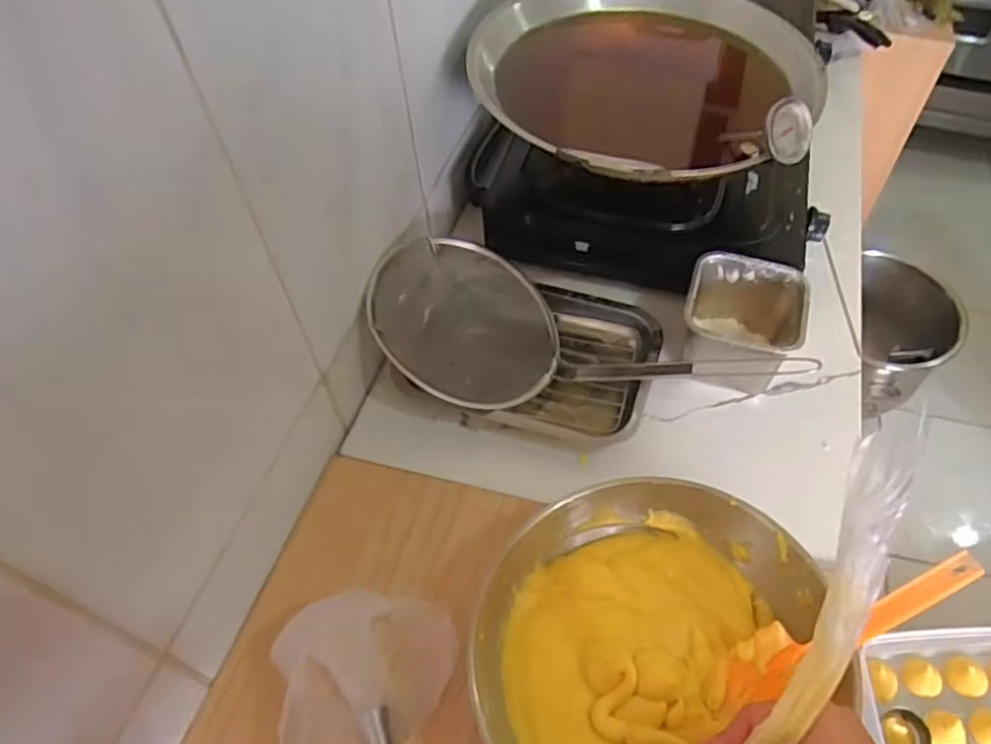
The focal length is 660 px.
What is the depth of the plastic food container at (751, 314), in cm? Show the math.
Opposite edges: (750, 258), (750, 392)
Real size ≈ 14.1 cm
Apparent size = 392 − 258 = 134 px
Depth = focal length × real size / apparent size = 660 × 14.1 / 134 = 69.4 cm
